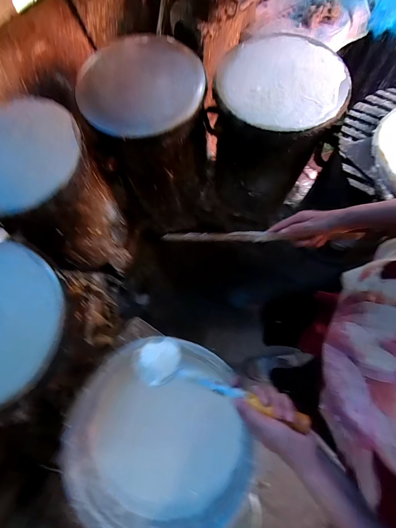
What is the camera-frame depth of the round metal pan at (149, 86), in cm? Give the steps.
Edges: (75, 86), (205, 86)
True size parallel to the image plane: about 38.4 cm
Size in the image = 205 - 75 = 130 px
Focal length: about 260 px
Depth = focal length * true size / size in the image = 260 * 38.4 / 130 = 76.8 cm
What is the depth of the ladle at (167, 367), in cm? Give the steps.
Edges: (134, 364), (310, 419)
True size parallel to the image plane: about 34.1 cm
Size in the image = sqrt((310 - 134)^2 + (419 - 364)^2) = 184 px
Depth = focal length * true size / size in the image = 260 * 34.1 / 184 = 48.2 cm
